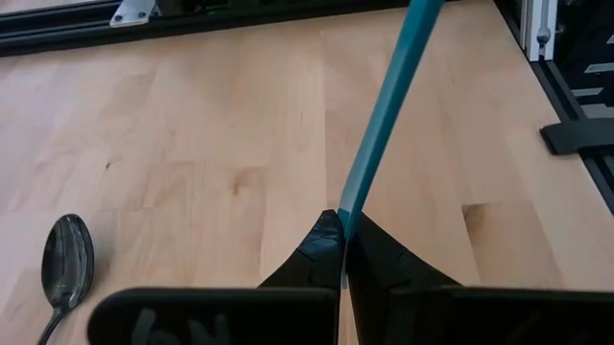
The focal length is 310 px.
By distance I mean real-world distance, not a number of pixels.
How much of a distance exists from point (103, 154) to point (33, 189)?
0.067 m

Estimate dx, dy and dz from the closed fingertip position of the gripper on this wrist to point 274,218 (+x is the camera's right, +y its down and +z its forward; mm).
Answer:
(-36, 12, 121)

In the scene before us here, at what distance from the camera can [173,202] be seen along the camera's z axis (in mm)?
251

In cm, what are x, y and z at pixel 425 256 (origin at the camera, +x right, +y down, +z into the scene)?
(7.5, 5.2, 20.0)

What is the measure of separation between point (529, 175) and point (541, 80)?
0.104 metres

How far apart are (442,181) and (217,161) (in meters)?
0.182

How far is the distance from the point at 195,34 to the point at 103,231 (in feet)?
0.842

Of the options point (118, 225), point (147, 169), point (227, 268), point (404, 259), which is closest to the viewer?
point (404, 259)

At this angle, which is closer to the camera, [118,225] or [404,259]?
[404,259]

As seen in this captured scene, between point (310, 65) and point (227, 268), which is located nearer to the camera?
point (227, 268)

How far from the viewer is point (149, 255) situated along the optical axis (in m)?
0.229

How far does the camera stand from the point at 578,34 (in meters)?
0.361

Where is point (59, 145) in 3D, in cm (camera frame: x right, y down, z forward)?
(-25.0, -3.1, 30.9)

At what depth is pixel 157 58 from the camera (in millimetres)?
365

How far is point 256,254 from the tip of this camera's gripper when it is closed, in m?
0.123

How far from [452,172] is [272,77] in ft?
0.637

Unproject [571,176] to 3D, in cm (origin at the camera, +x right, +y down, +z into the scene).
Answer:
(18.4, 0.1, 21.6)

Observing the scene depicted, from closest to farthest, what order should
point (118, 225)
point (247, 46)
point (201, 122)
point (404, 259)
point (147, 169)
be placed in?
point (404, 259) → point (118, 225) → point (147, 169) → point (201, 122) → point (247, 46)

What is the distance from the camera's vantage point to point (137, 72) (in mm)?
356

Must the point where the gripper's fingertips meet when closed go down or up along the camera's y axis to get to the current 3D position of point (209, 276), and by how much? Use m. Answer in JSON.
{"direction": "down", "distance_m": 0.050}

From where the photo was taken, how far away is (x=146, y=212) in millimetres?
250

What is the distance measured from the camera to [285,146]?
26.6 centimetres

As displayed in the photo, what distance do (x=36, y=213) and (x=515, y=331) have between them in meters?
0.347

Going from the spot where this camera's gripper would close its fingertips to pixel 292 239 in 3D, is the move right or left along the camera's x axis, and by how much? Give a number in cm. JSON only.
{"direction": "left", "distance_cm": 2.2}

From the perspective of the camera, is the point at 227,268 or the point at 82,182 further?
the point at 82,182

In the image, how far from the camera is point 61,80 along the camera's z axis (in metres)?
0.369

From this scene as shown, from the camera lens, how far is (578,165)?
0.220 meters
